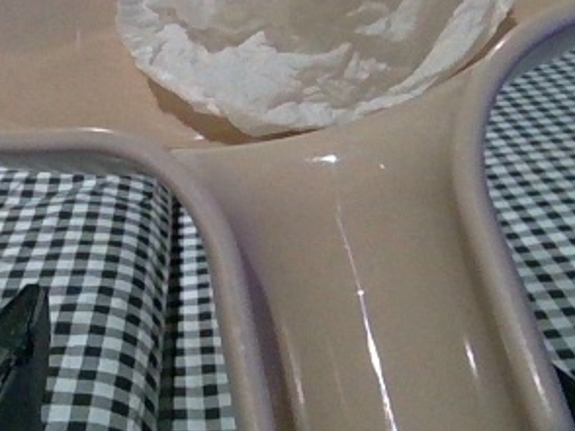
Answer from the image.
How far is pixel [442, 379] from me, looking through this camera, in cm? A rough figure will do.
8 centimetres
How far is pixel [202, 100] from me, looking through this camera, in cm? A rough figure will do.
13 centimetres
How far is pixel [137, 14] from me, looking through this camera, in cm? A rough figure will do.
15 centimetres
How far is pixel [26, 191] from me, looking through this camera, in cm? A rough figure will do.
62 centimetres
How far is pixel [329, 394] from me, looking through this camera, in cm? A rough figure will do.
8 centimetres
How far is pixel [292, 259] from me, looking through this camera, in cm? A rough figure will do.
9 centimetres
